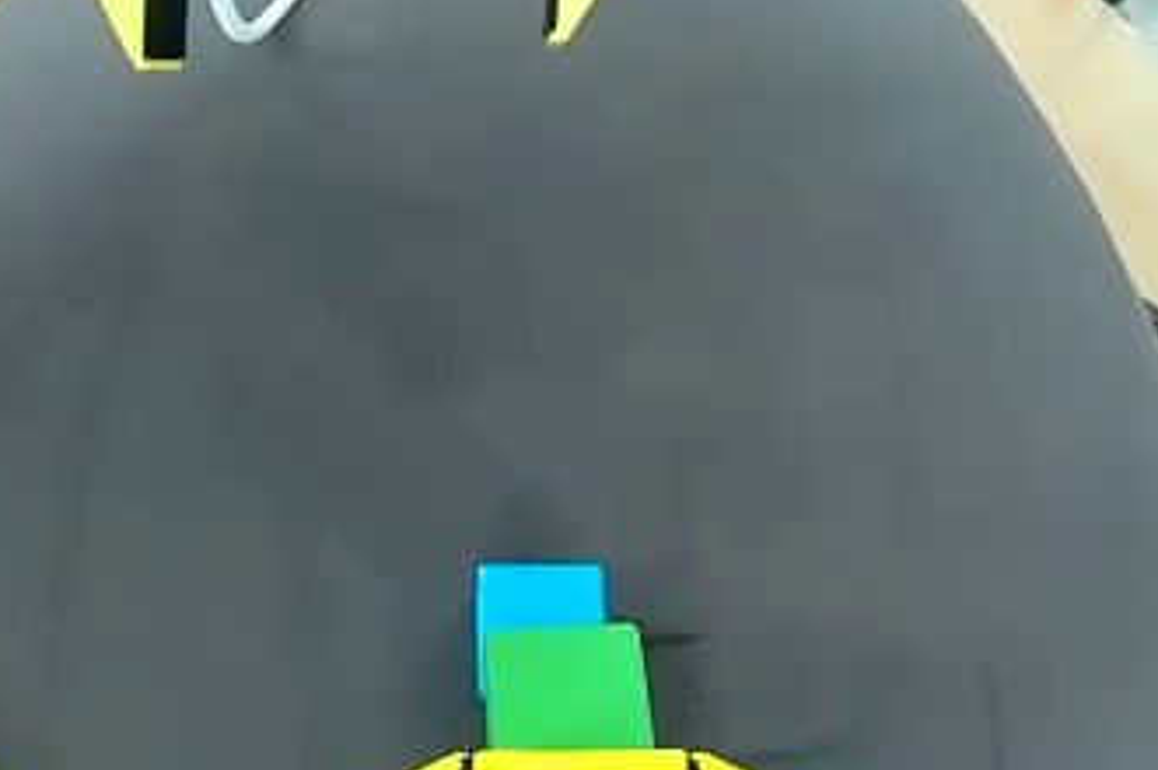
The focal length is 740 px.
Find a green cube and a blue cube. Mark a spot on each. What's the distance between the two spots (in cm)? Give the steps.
Green cube: pixel (565, 687), depth ≈ 13.3 cm
Blue cube: pixel (519, 593), depth ≈ 16.8 cm
Gap across the image ≈ 1.8 cm
Depth gap = 16.8 − 13.3 = 3.5 cm
Straight-line distance = √(gap across the image² + depth gap²) = √(1.8² + 3.5²) = 3.9 cm
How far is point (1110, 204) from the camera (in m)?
1.684
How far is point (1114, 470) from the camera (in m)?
0.251
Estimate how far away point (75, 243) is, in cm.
21.5
